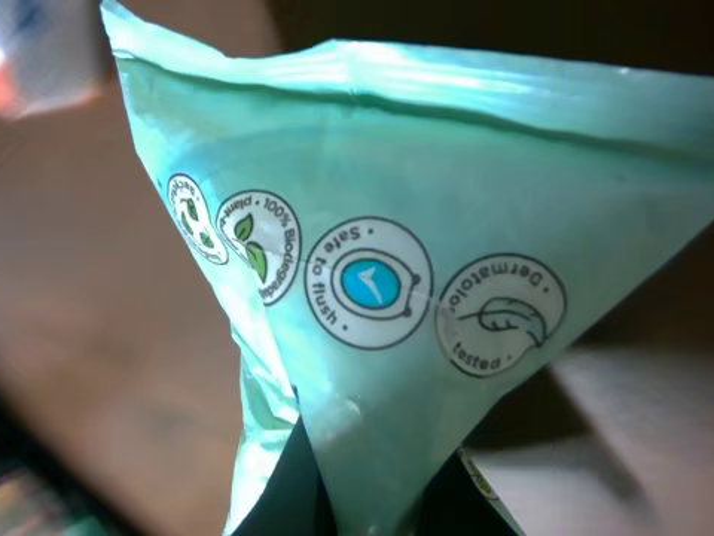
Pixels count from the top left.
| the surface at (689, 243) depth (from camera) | 6.9cm |
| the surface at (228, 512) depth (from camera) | 23.1cm |
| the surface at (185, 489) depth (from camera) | 24.8cm |
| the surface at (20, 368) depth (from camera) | 31.7cm |
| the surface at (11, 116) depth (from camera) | 15.9cm |
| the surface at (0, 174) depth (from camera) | 18.6cm |
